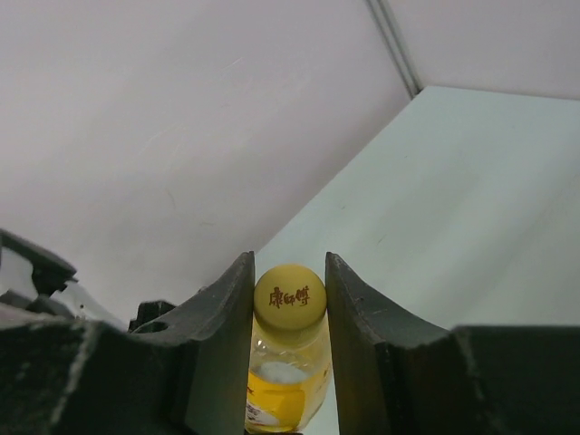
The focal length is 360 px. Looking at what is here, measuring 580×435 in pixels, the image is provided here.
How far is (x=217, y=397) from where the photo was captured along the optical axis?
0.077 meters

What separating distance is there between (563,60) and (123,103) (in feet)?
2.452

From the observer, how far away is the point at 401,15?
757 mm

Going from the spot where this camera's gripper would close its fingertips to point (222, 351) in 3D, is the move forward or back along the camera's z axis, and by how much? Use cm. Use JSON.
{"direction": "back", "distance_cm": 6.8}

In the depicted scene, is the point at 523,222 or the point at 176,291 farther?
the point at 176,291

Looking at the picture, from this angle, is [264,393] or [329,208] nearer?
[264,393]

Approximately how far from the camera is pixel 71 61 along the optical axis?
0.587 meters

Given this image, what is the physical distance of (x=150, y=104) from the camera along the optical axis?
2.187ft

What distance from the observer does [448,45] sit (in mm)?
720

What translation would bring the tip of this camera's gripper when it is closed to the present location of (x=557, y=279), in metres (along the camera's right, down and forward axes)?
(0.331, 0.058, 0.289)

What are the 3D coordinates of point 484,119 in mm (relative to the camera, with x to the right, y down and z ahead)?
(368, -196, 681)

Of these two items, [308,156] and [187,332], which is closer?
[187,332]

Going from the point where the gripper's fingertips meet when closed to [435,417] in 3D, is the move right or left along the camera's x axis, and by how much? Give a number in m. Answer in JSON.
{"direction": "right", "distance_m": 0.018}

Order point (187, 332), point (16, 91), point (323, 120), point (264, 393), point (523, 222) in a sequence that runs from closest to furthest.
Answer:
point (187, 332), point (264, 393), point (523, 222), point (16, 91), point (323, 120)

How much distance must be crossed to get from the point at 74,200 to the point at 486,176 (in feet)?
2.464

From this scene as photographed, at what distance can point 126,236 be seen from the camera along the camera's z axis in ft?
2.441

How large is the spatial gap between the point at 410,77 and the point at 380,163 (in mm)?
268

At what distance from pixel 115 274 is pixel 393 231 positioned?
0.590 meters

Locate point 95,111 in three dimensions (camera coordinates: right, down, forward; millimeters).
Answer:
(-357, -196, 631)

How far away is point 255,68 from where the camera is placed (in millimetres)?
724

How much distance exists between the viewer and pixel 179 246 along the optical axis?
80.7 cm

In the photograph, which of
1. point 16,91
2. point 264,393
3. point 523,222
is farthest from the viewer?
point 16,91

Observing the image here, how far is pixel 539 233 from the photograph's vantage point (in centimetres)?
48.7

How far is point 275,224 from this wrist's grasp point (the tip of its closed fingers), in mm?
746

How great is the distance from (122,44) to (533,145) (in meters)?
0.719

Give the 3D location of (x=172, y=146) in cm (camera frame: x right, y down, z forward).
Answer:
(-24.6, -14.9, 71.4)

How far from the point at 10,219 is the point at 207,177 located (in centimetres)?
36.5
